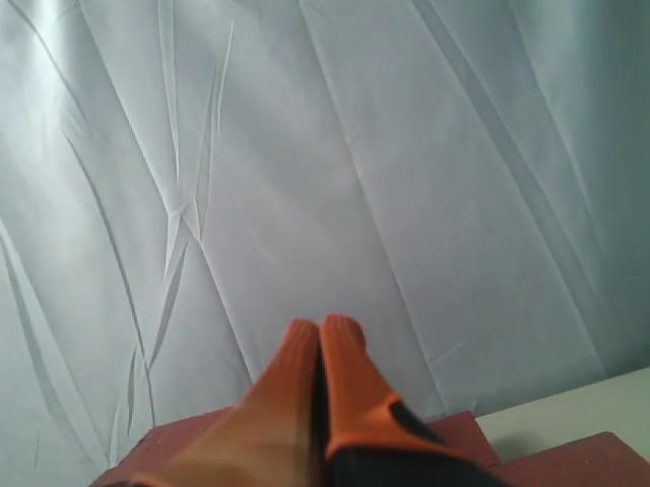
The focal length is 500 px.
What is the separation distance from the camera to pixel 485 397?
70.8 cm

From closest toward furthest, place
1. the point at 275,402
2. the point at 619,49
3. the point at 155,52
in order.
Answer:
the point at 275,402
the point at 619,49
the point at 155,52

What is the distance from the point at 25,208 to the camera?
2.452 feet

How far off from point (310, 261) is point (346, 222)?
76 mm

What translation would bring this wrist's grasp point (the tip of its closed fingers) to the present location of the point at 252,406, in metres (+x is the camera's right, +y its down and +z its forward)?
(-0.011, -0.003, -0.042)

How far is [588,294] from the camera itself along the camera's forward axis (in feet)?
2.237

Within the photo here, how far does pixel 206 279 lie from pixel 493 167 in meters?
0.430

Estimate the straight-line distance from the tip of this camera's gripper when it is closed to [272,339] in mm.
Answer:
623

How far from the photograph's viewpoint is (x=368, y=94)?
26.65 inches

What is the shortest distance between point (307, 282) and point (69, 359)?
0.379m

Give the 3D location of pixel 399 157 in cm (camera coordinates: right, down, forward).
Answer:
(10.4, -8.9, 68.3)

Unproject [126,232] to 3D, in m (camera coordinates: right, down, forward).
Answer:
(-0.287, 0.014, 0.734)

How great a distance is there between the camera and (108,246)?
2.420ft

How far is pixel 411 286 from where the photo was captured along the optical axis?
0.704 meters

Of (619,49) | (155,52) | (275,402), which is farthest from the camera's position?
(155,52)

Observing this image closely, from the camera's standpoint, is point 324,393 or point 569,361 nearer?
point 324,393

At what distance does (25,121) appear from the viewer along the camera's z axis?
738mm

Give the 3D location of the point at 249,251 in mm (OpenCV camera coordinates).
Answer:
(-106, 40, 715)

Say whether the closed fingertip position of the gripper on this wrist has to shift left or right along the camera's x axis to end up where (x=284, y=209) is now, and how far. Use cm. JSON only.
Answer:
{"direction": "left", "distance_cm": 5.4}

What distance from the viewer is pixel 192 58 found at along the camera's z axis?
702 millimetres

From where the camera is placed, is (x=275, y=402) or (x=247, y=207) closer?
(x=275, y=402)

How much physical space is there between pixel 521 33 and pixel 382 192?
26.9cm

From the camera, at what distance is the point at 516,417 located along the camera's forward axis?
0.658m

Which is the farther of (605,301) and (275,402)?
(605,301)

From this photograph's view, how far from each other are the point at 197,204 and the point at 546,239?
0.486 meters

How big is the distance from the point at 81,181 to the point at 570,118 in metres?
0.681

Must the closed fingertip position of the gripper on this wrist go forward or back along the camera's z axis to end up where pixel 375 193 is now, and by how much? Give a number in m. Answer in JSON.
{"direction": "forward", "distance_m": 0.571}
